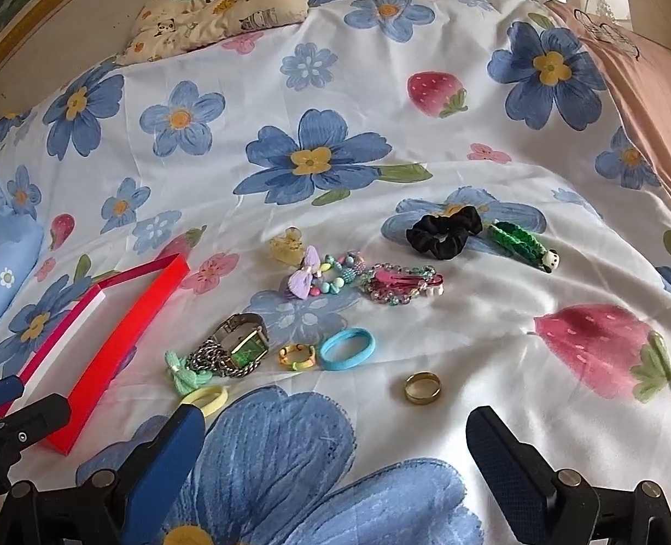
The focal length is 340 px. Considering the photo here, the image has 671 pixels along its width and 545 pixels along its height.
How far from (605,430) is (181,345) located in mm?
342

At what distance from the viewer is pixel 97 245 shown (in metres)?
0.581

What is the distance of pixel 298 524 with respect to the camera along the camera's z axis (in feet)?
0.417

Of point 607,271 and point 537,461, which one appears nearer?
point 537,461

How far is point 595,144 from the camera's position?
430 mm

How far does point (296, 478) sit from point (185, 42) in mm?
789

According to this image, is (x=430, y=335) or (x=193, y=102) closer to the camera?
(x=430, y=335)

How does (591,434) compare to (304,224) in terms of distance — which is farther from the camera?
(304,224)

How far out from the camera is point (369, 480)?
0.462 feet

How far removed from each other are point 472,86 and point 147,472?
718 millimetres

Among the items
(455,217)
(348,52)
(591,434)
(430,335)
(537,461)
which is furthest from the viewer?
(348,52)

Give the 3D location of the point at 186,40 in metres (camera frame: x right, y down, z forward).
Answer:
(-0.312, -0.512, 0.547)

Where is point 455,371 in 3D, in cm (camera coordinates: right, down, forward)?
(7.6, 6.1, 19.6)

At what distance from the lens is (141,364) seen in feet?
0.907

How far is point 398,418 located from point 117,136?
0.758 metres

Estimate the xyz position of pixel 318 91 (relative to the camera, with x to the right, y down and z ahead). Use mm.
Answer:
(-32, -359, 596)

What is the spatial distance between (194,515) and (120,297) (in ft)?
1.293

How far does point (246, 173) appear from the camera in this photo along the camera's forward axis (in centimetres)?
62.0

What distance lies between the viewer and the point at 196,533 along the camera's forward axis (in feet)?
0.426

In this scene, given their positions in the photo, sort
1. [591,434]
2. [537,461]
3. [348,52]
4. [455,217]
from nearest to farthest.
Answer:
[537,461]
[591,434]
[455,217]
[348,52]

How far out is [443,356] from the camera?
21.2cm

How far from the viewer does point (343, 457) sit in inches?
6.33

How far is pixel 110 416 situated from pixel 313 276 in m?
0.232
